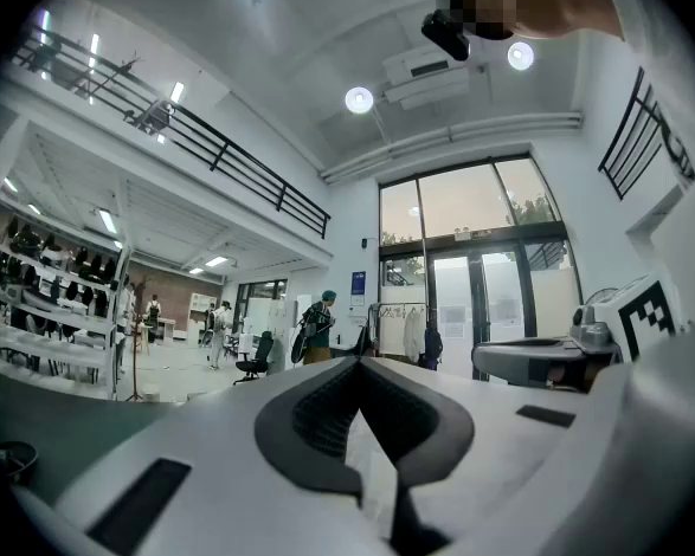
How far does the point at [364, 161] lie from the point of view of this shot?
approximately 3782mm
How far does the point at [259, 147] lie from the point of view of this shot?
approximately 2755mm
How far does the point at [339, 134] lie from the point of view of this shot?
approximately 3774mm
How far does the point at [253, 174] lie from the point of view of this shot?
approximately 2632mm
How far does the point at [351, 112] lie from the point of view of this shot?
approximately 3194mm
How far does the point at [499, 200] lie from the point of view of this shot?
approximately 2540mm
